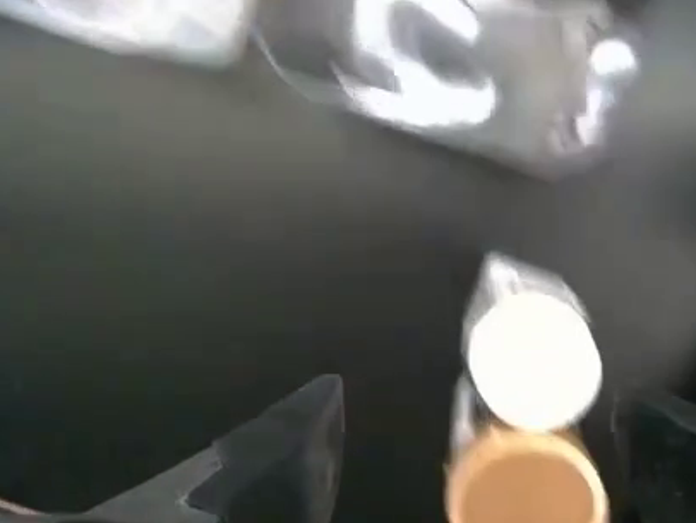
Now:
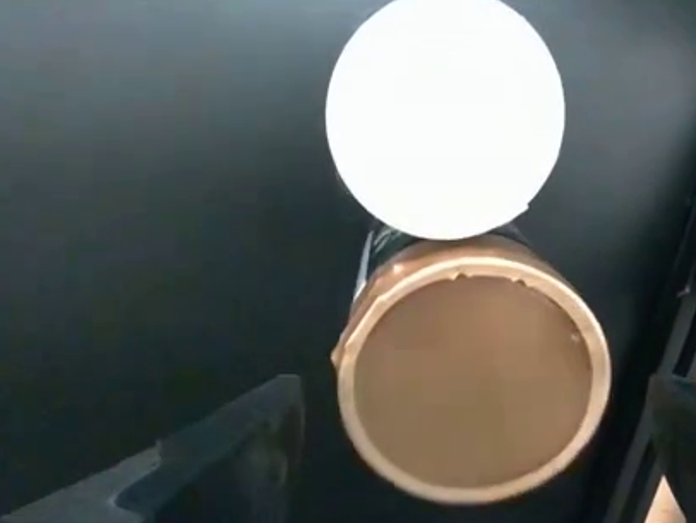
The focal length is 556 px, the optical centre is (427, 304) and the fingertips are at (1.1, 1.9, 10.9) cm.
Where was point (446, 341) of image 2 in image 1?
[519, 487]
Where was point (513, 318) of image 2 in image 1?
[559, 480]
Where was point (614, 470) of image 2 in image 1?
out of view
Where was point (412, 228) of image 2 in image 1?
[510, 422]
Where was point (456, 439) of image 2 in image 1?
out of view
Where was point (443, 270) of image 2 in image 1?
[524, 449]
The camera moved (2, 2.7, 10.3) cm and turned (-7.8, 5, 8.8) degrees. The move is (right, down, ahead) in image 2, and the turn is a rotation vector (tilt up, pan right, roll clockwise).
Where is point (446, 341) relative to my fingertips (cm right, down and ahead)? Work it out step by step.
Match in image 1: (519, 487)
Lens distortion: small
Corrected for the turn = (519, 487) rotated by (7.8, -5, -8.8) degrees = (488, 393)
Disparity in y = 393 - 341 = 52 px
Pixels from centre = 393 - 304 = 89 px
Depth = (focal length * move down - pixels from centre * move ahead) / disparity = (556 * 2.7 - 89 * 10.3) / 52 = (1501.2 - 916.7) / 52 = 584.5 / 52 = 11.2 cm
Right of the camera = (x - centre x) * depth / focal length = (446 - 427) * 11.2 / 556 = 0.4 cm
Down from the camera = (y - centre y) * depth / focal length = (341 - 304) * 11.2 / 556 = 0.7 cm
From the fingertips = (right, down, depth) - fingertips = (0.4, 0.7, 11.2) - (1.1, 1.9, 10.9) = (-0.7, -1.2, 0.3) cm
Is that point where the fingertips would close? maybe
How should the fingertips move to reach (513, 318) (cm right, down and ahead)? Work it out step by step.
Match in image 1: (559, 480)
Lens distortion: small
Corrected for the turn = (559, 480) rotated by (7.8, -5, -8.8) degrees = (524, 380)
Disparity in y = 380 - 318 = 62 px
Pixels from centre = 380 - 304 = 76 px
Depth = (focal length * move down - pixels from centre * move ahead) / disparity = (556 * 2.7 - 76 * 10.3) / 62 = (1501.2 - 782.8) / 62 = 718.4 / 62 = 11.6 cm
Right of the camera = (x - centre x) * depth / focal length = (513 - 427) * 11.6 / 556 = 1.8 cm
Down from the camera = (y - centre y) * depth / focal length = (318 - 304) * 11.6 / 556 = 0.3 cm
From the fingertips = (right, down, depth) - fingertips = (1.8, 0.3, 11.6) - (1.1, 1.9, 10.9) = (0.7, -1.6, 0.7) cm
Is that point where the fingertips would close? maybe
